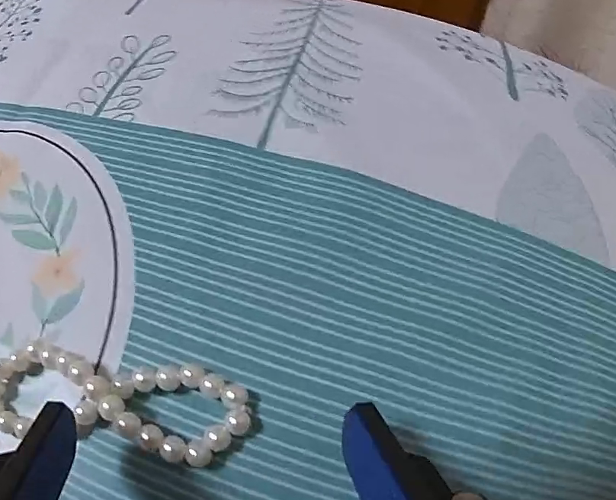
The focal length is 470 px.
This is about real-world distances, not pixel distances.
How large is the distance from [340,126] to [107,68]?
0.123m

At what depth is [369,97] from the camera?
0.210m

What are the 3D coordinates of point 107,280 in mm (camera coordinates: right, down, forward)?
(-69, 10, 151)

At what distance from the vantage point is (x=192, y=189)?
174 millimetres

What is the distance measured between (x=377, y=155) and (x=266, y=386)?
10.4cm

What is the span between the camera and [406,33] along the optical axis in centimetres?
24.4

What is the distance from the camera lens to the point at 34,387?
5.06 inches

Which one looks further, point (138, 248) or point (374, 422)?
point (138, 248)

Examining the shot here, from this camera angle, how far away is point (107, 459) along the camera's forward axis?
12.0 centimetres

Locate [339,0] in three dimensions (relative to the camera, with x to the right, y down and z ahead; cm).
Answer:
(2.6, -15.2, 25.8)

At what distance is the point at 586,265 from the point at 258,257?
13.7cm

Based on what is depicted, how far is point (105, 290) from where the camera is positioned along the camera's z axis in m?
0.149

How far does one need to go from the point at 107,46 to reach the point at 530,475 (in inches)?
10.87

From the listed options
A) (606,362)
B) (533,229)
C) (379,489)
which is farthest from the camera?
(533,229)

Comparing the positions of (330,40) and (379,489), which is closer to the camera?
(379,489)

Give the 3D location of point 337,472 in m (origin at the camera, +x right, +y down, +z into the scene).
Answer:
(0.011, 0.064, 0.126)

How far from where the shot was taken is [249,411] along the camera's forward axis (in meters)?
0.131

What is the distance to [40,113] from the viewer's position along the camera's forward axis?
0.636 feet

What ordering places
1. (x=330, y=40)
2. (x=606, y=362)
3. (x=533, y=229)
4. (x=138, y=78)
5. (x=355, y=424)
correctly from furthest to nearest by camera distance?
(x=330, y=40) > (x=138, y=78) > (x=533, y=229) > (x=606, y=362) > (x=355, y=424)

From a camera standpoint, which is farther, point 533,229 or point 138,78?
point 138,78

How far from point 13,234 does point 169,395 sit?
0.308ft

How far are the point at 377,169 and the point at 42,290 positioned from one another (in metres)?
0.137

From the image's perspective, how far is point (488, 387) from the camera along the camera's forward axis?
144mm
